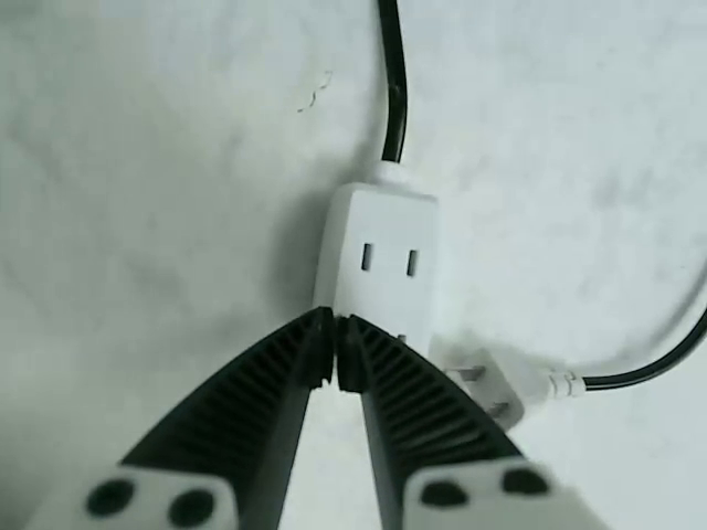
Looking through the camera, the loose white plug at (497, 385) is about 17 centimeters away.
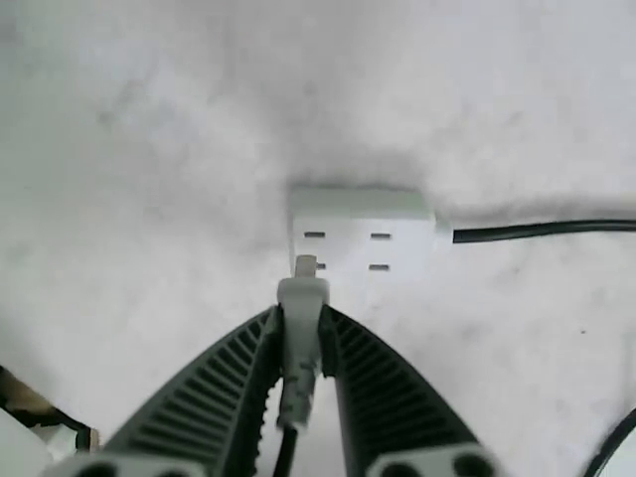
Looking through the camera, the spot at pixel (484, 430) is about 21 centimeters away.
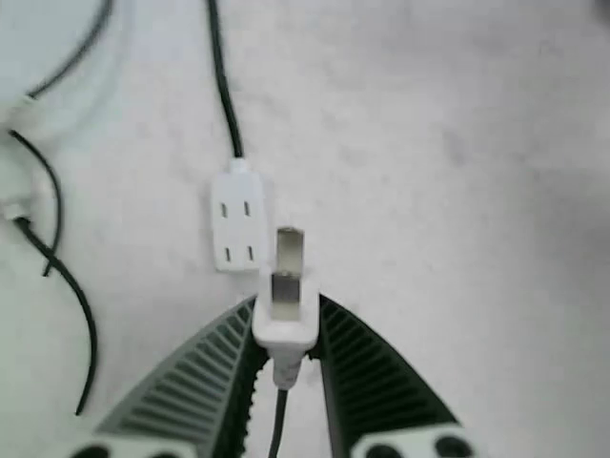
Looking through the camera, the socket at (236, 229) is about 22 centimeters away.
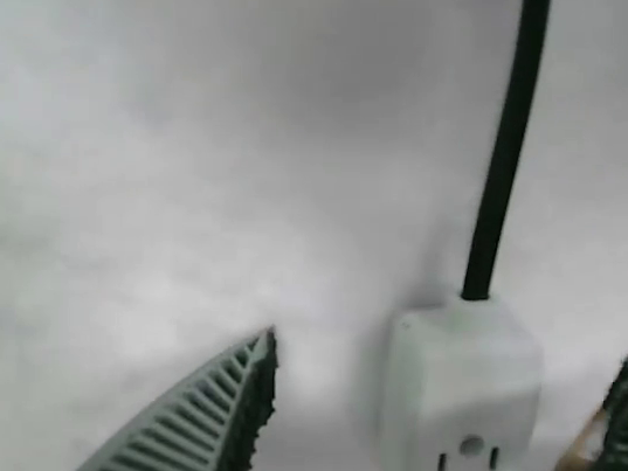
Looking through the camera, the outlet socket at (462, 428) is about 10 centimeters away.
